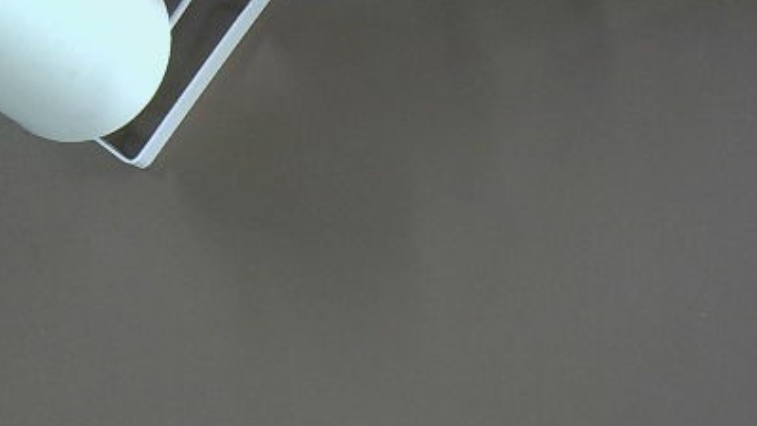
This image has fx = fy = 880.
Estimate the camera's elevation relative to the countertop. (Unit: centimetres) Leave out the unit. 39.1
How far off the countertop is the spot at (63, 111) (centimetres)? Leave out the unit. 10.5
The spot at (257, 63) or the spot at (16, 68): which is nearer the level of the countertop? spot at (257, 63)
